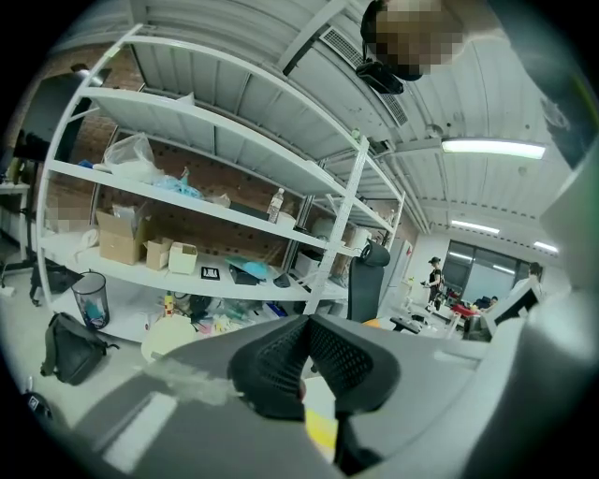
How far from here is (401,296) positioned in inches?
111.11

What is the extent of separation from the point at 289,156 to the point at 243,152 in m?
0.377

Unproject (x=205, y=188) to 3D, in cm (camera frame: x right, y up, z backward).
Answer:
(-81.1, 44.8, -100.3)

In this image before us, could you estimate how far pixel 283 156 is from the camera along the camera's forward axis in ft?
2.185

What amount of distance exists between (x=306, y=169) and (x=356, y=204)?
19.94 inches

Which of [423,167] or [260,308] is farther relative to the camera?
[423,167]

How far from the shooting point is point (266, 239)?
1.373m

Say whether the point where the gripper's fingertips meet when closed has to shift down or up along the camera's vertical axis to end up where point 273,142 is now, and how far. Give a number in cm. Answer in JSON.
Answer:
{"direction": "up", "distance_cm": 55.8}

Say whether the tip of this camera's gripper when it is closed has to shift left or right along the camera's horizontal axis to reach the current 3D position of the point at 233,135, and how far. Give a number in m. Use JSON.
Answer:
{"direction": "left", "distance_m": 0.382}

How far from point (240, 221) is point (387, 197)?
5.568 feet

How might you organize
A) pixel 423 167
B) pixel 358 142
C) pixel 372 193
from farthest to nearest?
pixel 423 167 → pixel 372 193 → pixel 358 142

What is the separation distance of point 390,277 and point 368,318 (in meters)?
1.455

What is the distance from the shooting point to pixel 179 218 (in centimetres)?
93.5

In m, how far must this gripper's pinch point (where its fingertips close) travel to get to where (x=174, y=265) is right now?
0.820

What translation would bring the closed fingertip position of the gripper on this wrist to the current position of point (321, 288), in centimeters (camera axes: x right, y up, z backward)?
(13.8, -30.8, -94.4)

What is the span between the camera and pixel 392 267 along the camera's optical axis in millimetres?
1996

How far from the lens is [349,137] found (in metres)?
0.865

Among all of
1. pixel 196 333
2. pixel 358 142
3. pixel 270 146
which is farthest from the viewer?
pixel 358 142

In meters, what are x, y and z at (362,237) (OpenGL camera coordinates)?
(0.608, 0.049, -1.363)

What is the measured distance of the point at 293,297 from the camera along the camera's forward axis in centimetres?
92.9

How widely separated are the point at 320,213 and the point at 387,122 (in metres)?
1.339

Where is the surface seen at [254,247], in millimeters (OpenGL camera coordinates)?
(-470, -53, -1328)

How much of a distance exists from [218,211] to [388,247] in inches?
66.06

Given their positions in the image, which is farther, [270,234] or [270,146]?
[270,234]

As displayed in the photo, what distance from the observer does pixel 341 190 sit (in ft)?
3.061

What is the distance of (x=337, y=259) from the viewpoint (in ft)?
6.319

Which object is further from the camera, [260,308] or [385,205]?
[385,205]
